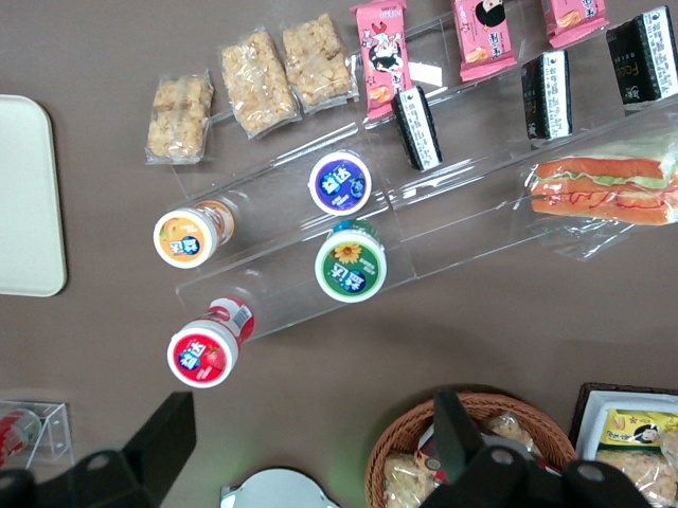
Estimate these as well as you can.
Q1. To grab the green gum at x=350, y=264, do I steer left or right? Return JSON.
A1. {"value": "right"}

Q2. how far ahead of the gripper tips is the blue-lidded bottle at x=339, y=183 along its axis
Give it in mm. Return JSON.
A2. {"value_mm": 216}

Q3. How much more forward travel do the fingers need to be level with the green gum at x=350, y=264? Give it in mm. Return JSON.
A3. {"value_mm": 160}

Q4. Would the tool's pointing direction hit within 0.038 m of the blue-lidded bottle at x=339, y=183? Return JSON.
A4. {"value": false}

